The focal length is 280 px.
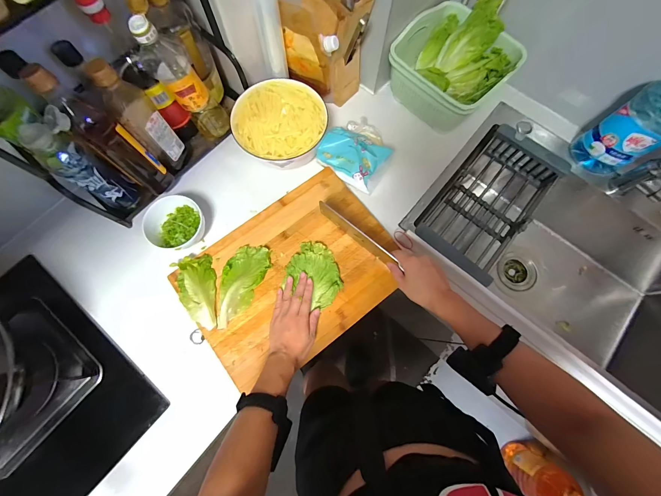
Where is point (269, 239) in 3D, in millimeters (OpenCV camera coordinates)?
(-128, -18, 595)

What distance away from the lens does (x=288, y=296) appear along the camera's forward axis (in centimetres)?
54.4

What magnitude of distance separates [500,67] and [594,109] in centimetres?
28.8

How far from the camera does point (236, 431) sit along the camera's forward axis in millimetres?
351

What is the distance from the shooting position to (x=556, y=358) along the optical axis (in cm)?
54.5

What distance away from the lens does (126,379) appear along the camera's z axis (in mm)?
533

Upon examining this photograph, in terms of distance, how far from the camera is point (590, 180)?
2.201ft

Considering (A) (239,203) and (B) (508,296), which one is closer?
(A) (239,203)

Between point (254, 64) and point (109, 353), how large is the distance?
641 mm

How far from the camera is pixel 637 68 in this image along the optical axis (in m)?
0.593

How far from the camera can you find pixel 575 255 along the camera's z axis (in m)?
0.812

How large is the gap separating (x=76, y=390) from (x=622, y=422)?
80.7cm

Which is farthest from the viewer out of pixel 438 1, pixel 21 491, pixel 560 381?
pixel 438 1

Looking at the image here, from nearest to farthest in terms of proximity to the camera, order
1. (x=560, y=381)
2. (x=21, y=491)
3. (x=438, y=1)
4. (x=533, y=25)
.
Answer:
(x=560, y=381) < (x=21, y=491) < (x=438, y=1) < (x=533, y=25)

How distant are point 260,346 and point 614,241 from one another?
0.931 meters

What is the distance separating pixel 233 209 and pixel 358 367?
2.862 feet

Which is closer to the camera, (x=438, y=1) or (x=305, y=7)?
(x=305, y=7)

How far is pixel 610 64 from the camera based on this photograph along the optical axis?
2.100ft

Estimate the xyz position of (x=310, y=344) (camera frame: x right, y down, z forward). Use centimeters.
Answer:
(-3.6, 17.3, 50.9)

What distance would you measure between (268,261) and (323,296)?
0.132 m

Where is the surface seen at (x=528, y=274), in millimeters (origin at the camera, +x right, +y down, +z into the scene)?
(571, 75, 814)

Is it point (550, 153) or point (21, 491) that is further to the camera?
point (550, 153)

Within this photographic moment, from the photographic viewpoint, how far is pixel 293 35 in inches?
21.91
